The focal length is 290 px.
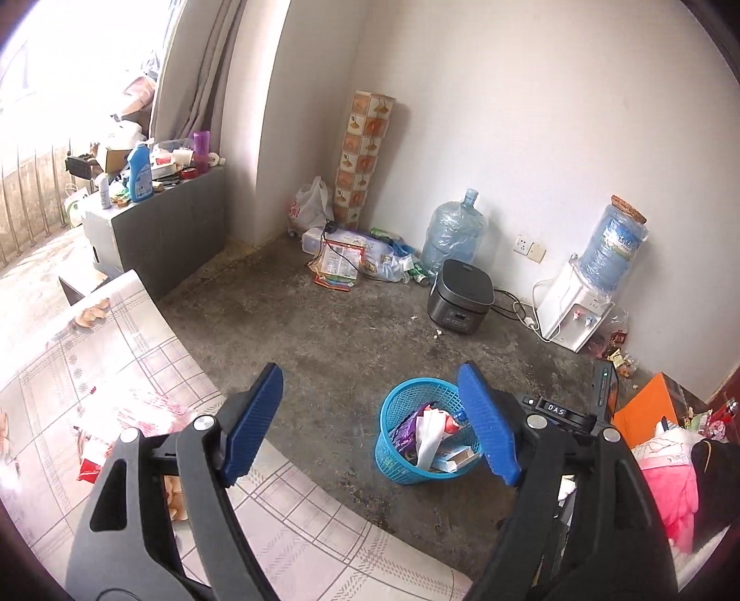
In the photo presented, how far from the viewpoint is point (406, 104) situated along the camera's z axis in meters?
1.220

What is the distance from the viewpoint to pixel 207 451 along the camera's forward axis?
0.205 feet

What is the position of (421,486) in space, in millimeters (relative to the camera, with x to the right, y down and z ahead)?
(131, 514, 623)

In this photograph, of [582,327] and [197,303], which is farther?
[582,327]

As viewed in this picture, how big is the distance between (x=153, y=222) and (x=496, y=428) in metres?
1.051

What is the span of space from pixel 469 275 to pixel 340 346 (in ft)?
1.989

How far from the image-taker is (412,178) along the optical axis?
1.420 metres

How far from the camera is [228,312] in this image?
940 millimetres

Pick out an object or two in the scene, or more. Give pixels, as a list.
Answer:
- patterned tablecloth [116, 352]
- red packet [90, 470]

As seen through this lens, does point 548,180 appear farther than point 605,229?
Yes

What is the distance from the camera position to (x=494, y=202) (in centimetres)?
131.1

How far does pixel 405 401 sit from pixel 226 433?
63.5 centimetres

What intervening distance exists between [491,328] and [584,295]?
1.631 ft

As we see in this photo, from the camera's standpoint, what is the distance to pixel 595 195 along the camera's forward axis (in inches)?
41.21

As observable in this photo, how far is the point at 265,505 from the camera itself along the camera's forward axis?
17.3cm

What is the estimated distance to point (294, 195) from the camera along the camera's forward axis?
135.4 cm

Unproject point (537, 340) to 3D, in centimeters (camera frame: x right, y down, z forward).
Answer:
(82.8, 23.6, 124.0)

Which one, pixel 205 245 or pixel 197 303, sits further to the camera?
pixel 205 245
